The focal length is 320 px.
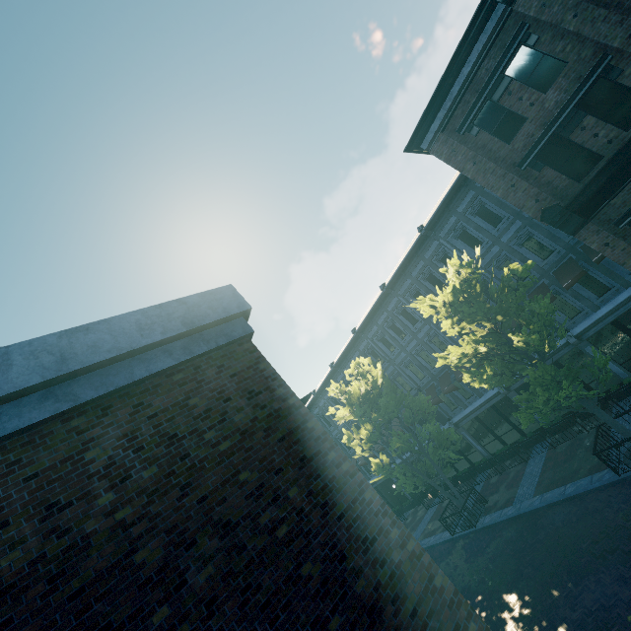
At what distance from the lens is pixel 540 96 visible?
38.5 ft

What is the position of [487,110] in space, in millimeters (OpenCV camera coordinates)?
(7115, -8460, 13047)

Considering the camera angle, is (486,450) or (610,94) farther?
(486,450)

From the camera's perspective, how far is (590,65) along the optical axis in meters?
10.7

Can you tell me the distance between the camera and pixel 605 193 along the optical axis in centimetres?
1145

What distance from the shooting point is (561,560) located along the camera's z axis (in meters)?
10.8

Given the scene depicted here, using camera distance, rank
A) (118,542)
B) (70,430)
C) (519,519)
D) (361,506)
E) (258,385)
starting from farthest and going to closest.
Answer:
(519,519), (258,385), (361,506), (70,430), (118,542)

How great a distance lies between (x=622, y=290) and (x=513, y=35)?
39.8ft

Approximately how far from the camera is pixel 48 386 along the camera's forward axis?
3.56 m

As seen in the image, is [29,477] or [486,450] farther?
[486,450]

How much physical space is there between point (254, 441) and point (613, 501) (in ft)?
46.6

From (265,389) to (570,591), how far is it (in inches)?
484

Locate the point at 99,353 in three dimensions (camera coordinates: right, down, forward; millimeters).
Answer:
(-2661, 467, 3879)

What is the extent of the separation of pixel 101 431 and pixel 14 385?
3.22 feet

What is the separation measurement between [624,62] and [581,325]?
11.1 m

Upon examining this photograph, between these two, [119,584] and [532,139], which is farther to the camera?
[532,139]

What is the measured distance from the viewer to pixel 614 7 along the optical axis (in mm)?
10016

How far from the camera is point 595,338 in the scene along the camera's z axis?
16.2 m

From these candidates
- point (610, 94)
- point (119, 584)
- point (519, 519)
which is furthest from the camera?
point (519, 519)

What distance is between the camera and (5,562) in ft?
8.68

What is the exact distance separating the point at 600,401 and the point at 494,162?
40.1ft

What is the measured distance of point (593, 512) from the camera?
37.6 ft

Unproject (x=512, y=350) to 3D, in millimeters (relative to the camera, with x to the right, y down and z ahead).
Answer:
(8782, 1563, 14086)
